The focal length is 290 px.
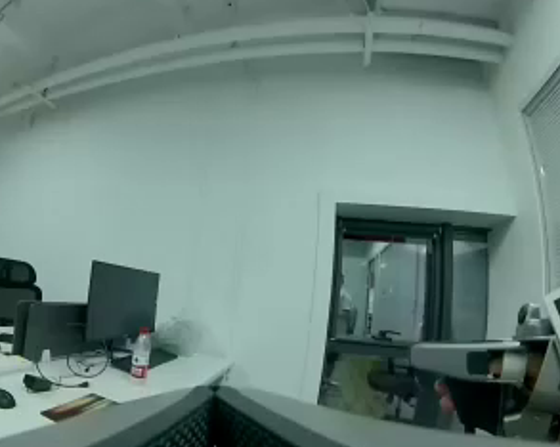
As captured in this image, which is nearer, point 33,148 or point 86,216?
point 86,216

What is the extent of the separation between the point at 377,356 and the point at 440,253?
79.7 centimetres

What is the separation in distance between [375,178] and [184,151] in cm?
137.4

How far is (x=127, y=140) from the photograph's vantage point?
7.267 ft

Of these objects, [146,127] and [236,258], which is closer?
[236,258]

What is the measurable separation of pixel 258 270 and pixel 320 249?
39.2 cm

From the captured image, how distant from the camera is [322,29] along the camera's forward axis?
171.9 centimetres

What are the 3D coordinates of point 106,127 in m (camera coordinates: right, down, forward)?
(-1.569, -0.939, 2.298)

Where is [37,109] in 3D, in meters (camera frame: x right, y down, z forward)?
(-2.806, -1.458, 2.568)

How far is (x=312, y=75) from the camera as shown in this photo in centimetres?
215.3

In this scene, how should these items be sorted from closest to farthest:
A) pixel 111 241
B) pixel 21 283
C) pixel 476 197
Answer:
pixel 21 283 < pixel 476 197 < pixel 111 241

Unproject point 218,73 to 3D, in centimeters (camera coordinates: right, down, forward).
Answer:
(-47.2, -128.6, 228.0)

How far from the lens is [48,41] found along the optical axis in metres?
2.039

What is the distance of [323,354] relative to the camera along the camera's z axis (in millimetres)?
1558

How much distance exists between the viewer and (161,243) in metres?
1.912

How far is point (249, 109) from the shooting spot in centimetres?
212.8

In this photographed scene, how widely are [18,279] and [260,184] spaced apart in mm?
1720

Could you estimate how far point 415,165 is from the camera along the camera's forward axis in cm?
186.3

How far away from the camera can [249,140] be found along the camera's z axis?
6.717 ft

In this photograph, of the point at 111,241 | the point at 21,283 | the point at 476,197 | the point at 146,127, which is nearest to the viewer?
the point at 21,283

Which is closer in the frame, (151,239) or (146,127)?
(151,239)

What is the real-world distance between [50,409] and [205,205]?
1.564 metres

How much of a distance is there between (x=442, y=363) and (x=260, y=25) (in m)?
2.058
